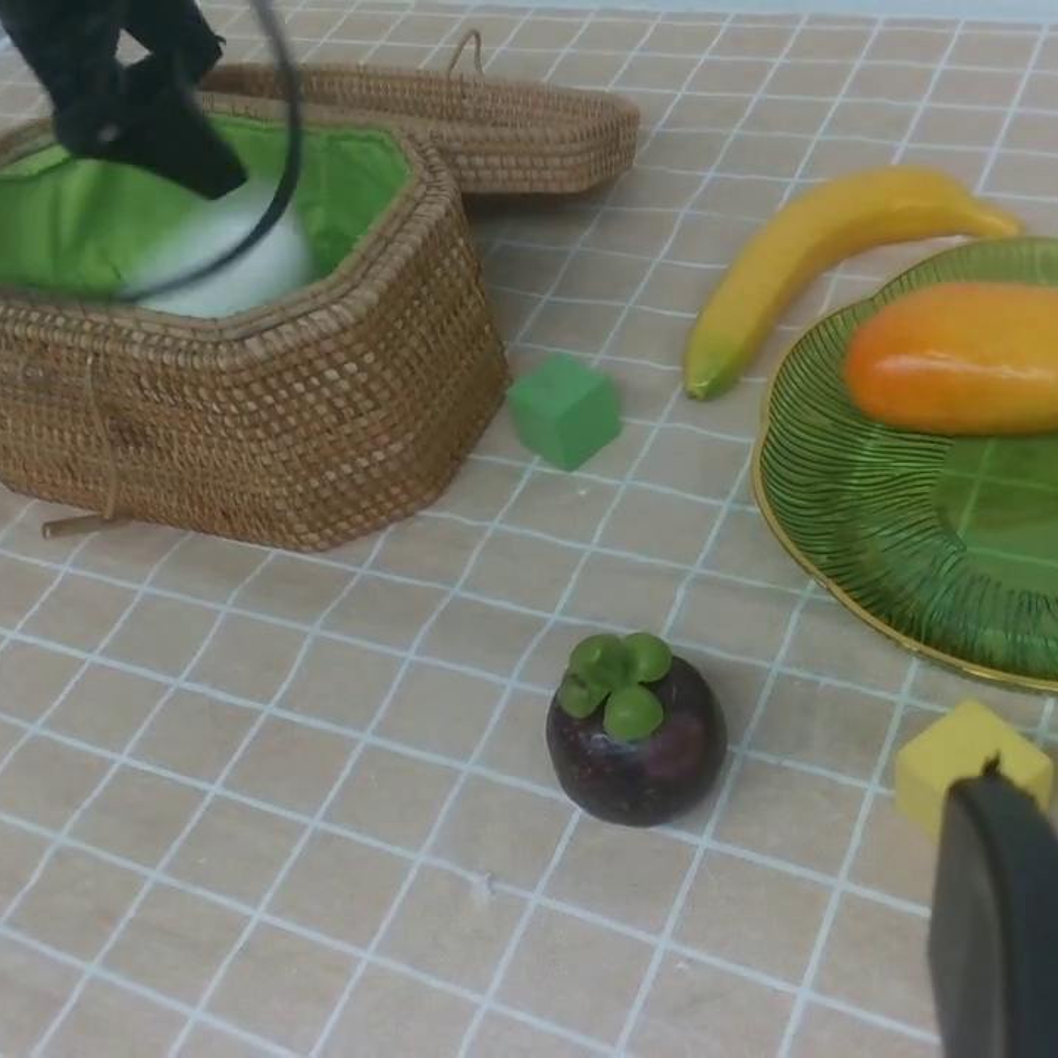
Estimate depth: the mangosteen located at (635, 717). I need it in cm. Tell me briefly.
The depth of the mangosteen located at (635, 717) is 44.5 centimeters.
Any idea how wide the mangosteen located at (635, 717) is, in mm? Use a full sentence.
A gripper closing on the mangosteen located at (635, 717) needs an opening of about 62 millimeters.
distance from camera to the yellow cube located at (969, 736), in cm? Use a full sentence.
The yellow cube located at (969, 736) is at a depth of 43.7 centimeters.
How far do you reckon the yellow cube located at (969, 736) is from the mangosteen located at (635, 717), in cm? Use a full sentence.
Going straight from the yellow cube located at (969, 736) to the mangosteen located at (635, 717) covers 10.9 centimeters.
